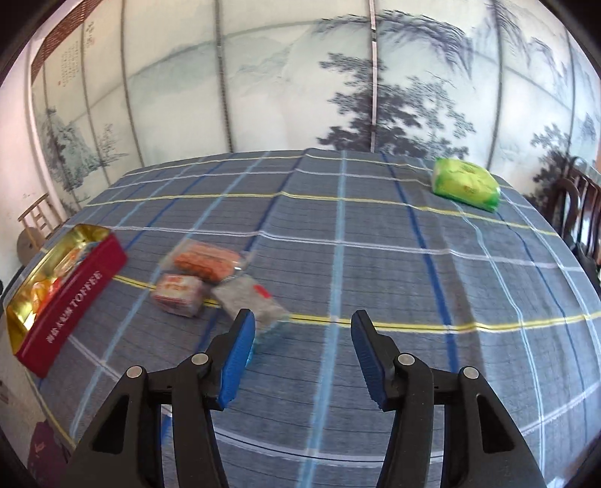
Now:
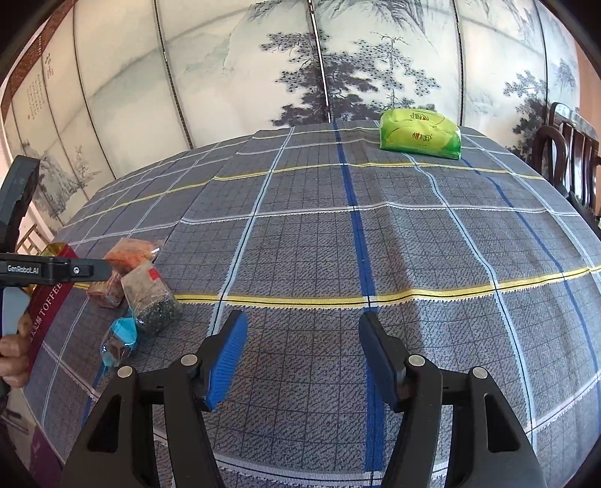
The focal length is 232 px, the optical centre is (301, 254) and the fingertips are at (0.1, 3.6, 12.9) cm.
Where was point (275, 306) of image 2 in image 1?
[384, 329]
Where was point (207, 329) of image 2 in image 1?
[324, 348]
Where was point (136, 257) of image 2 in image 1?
[221, 266]
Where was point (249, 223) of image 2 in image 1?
[337, 250]
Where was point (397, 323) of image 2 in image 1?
[467, 345]
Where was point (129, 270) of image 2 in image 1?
[216, 279]
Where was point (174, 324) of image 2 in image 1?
[282, 342]
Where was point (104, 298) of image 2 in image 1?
[183, 306]
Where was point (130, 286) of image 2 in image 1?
[232, 301]
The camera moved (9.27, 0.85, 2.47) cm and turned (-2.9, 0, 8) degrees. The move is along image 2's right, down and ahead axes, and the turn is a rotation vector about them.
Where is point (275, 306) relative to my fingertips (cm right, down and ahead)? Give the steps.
In image 1: (384, 329)
Lens distortion: too large to triangulate
Depth ≈ 15.4 cm
Right of the camera = (x - centre x) * depth / focal length = (275 - 301) * 15.4 / 232 = -1.7 cm
Down from the camera = (y - centre y) * depth / focal length = (306 - 254) * 15.4 / 232 = 3.5 cm
Offset = (right, down, depth) - fingertips = (-1.7, 3.5, 15.4) - (0.1, 3.6, 12.9) = (-1.8, -0.1, 2.5) cm
If I closed now, would that point be between the fingertips? no
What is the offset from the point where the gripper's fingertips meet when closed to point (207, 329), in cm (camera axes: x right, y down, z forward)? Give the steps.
In image 1: (324, 348)
Lens distortion: too large to triangulate
Depth ≈ 14.7 cm
Right of the camera ≈ -6.5 cm
Down from the camera ≈ 5.2 cm
Offset = (right, down, depth) - fingertips = (-6.5, 5.2, 14.7) - (0.1, 3.6, 12.9) = (-6.6, 1.6, 1.8) cm
If I closed now, would that point be between the fingertips? no
